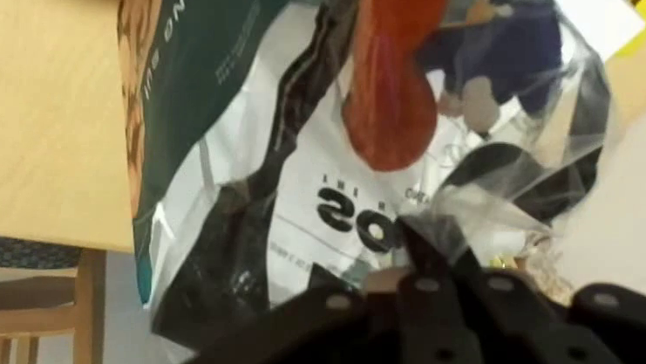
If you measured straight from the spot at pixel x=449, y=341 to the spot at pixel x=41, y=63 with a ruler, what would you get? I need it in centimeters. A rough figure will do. About 52 cm.
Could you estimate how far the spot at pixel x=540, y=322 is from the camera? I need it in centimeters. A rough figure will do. About 11 cm.
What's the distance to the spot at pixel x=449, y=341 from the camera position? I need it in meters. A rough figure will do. About 0.10 m.
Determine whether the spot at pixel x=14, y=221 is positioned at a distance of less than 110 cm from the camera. Yes.
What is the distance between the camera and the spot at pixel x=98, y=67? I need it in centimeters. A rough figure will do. About 56 cm.
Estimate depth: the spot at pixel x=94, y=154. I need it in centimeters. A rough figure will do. About 63 cm.
